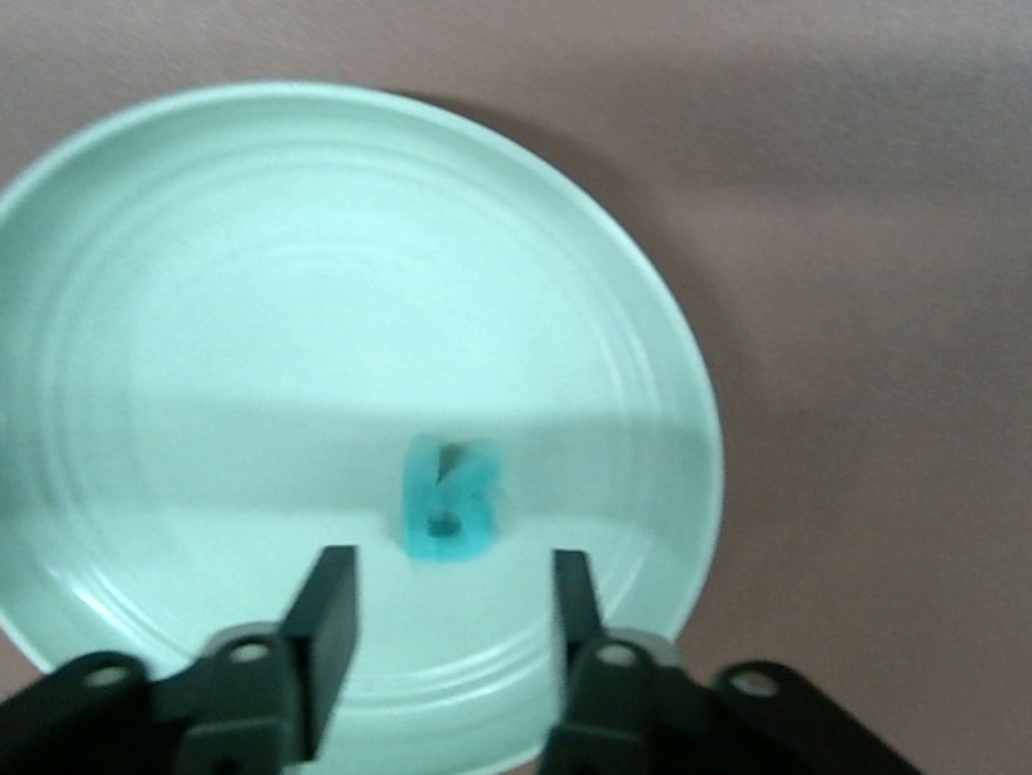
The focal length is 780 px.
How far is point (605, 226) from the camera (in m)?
0.17
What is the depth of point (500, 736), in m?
0.22
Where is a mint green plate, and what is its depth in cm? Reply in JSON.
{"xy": [96, 336], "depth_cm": 20.3}
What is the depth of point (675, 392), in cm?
19.2
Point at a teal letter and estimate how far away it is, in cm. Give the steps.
Position in the image: (452, 500)
Opposite edges: (449, 562), (454, 442)
Size in the image = √((454 - 449)² + (562 - 442)²) = 120 px
True size ≈ 3.2 cm
Depth = focal length · true size / size in the image = 780 · 3.2 / 120 = 20.8 cm
